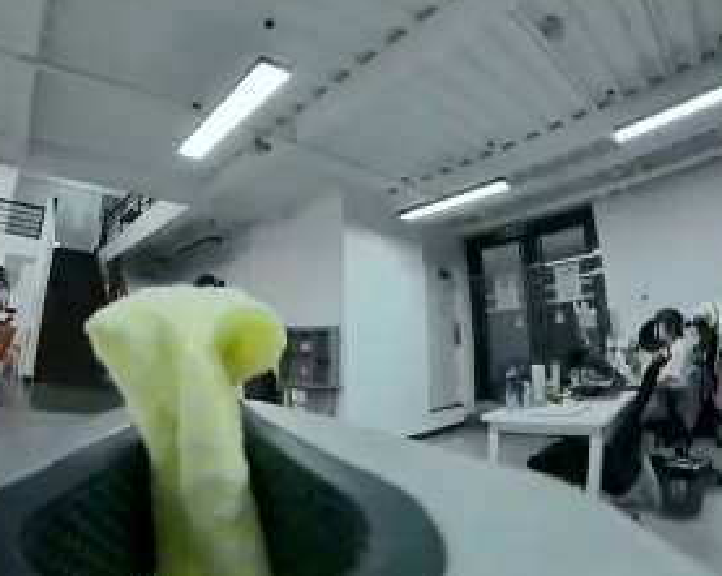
| further back: the spot at (123, 102) or the spot at (527, 134) | The spot at (527, 134) |
| farther target (the spot at (496, 147), the spot at (371, 256)) | The spot at (371, 256) |
| the spot at (496, 147) to the spot at (358, 217) straight line | 1.56 m |
